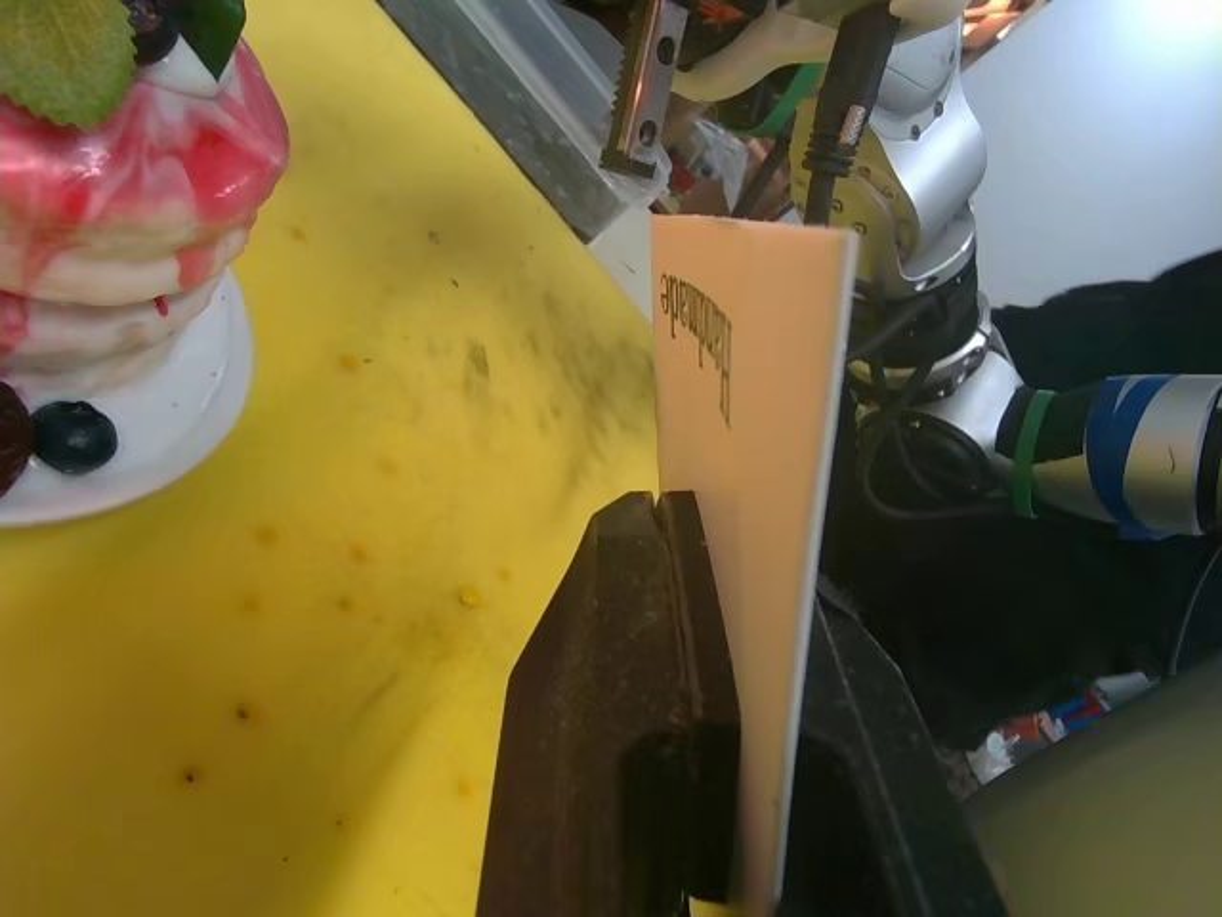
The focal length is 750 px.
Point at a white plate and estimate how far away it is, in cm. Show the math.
Location: (172, 415)
Edges: (109, 392), (185, 474)
Span in the image = √((185 - 109)² + (474 - 392)²) = 112 px
True span ≈ 2.2 cm
Depth = focal length × true span / span in the image = 750 × 2.2 / 112 = 14.7 cm
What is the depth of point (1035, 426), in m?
0.323
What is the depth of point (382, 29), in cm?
38.5
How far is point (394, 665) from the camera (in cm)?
18.2
